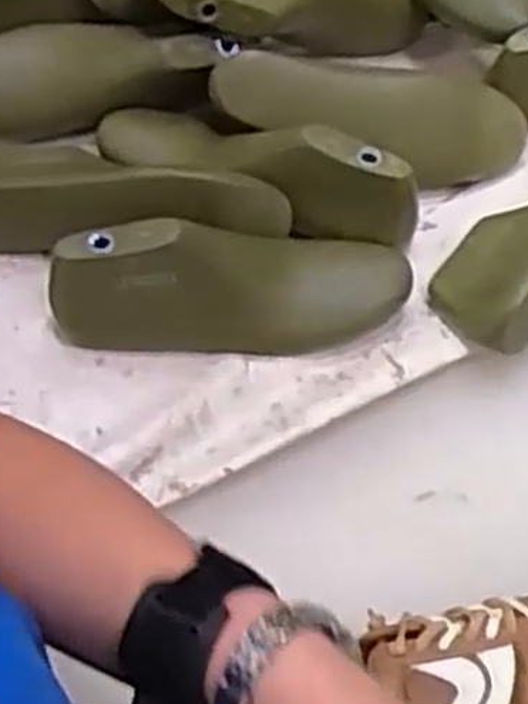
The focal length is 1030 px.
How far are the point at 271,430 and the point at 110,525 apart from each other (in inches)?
11.76

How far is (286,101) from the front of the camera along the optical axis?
758 mm

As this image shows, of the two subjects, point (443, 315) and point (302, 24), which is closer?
point (443, 315)

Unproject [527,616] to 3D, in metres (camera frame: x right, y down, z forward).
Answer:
(0.147, 0.147, 0.566)

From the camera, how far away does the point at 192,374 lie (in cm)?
69.3

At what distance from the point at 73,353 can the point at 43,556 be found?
0.345 meters

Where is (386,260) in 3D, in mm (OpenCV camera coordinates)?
(86, -64, 719)

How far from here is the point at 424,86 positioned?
0.752 m

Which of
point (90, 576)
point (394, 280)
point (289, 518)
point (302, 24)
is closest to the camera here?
point (90, 576)

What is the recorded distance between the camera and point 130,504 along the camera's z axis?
389mm

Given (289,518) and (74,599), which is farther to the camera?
(289,518)

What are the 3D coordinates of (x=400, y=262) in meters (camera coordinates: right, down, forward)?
(0.096, -0.063, 0.720)

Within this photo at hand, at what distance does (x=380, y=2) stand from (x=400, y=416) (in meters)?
0.345

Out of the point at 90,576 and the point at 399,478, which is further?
the point at 399,478

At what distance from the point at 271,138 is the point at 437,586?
0.322 metres

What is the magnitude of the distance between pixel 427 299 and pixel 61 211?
26.1 cm

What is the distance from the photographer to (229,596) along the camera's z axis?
34.9 cm

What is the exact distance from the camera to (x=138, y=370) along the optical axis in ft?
2.295

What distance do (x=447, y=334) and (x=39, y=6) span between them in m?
0.395

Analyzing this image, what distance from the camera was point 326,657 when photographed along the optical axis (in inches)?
12.87

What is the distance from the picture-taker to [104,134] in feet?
2.521

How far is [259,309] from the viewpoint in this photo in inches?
27.00

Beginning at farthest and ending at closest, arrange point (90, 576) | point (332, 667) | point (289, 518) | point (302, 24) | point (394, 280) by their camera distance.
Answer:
point (302, 24), point (394, 280), point (289, 518), point (90, 576), point (332, 667)
